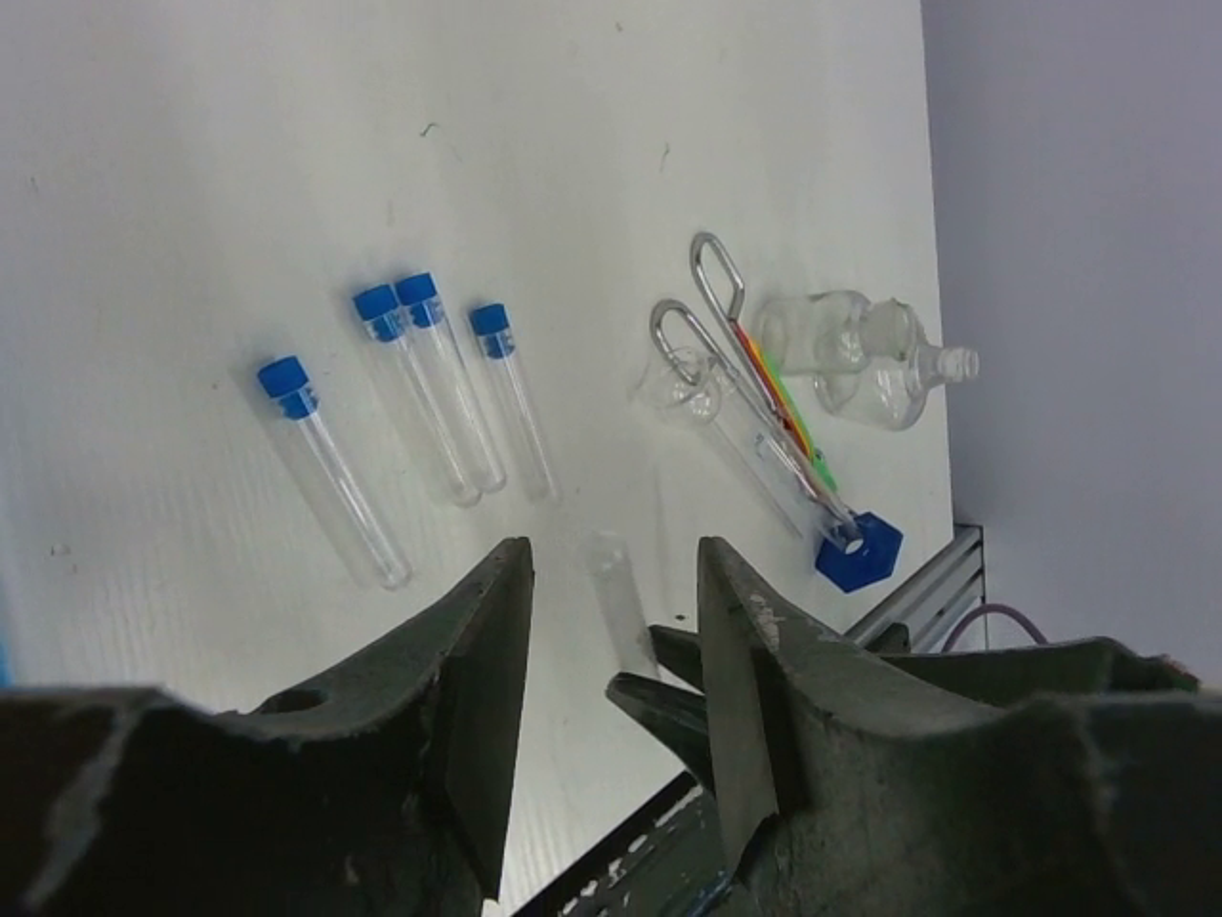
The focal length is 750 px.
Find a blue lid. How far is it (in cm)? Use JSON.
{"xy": [287, 383], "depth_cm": 22.1}
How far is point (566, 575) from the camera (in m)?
0.318
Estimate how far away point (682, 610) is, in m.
0.379
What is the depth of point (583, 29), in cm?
32.0
